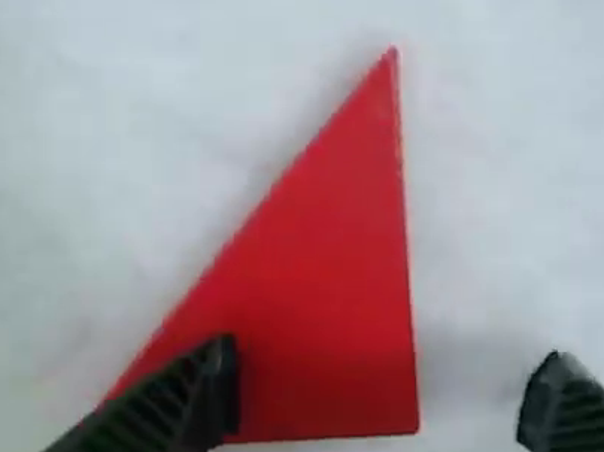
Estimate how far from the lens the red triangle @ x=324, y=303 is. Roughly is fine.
Around 5 in

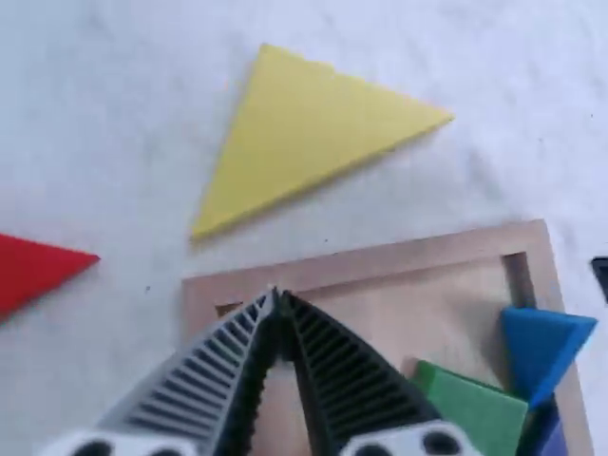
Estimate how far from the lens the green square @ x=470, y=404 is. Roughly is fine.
Around 5 in

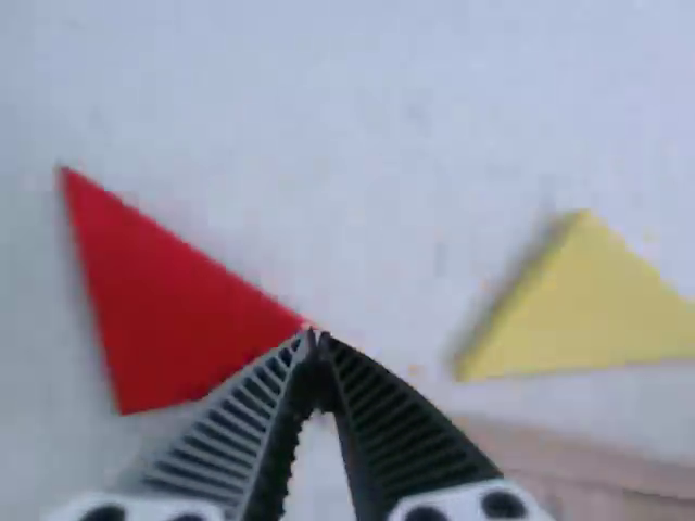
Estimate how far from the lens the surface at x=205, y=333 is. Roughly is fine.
Around 5 in

